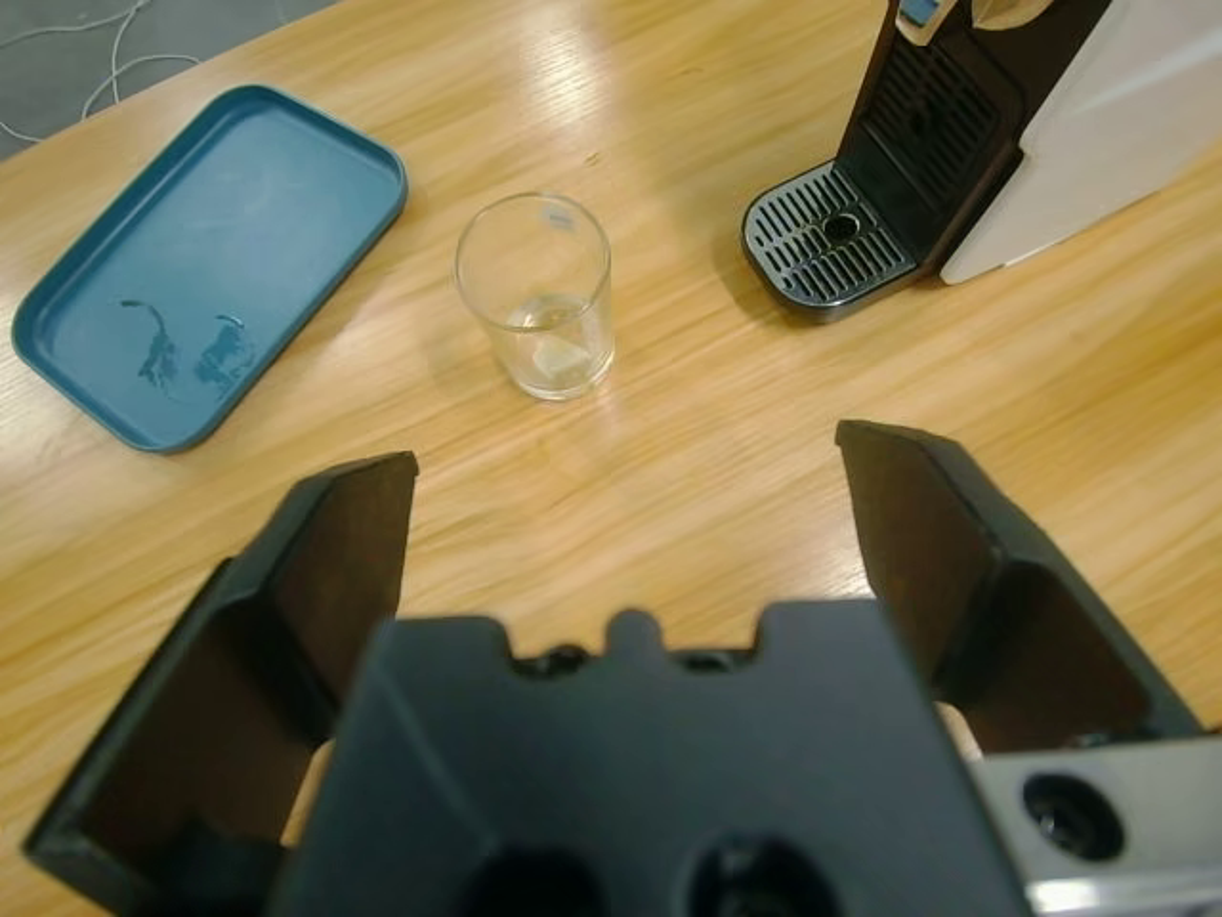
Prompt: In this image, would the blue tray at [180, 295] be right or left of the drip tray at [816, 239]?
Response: left

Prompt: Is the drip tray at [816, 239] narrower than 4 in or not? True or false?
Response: True.

